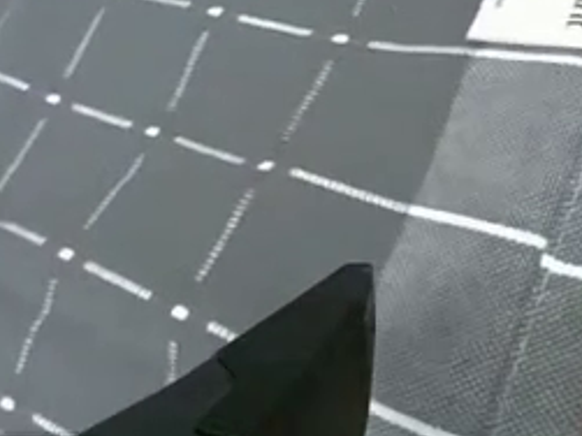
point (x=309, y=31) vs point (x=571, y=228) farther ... point (x=309, y=31)
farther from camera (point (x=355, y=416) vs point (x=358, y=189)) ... point (x=358, y=189)
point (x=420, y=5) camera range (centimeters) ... 15.0
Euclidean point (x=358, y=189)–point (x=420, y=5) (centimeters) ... 4.1
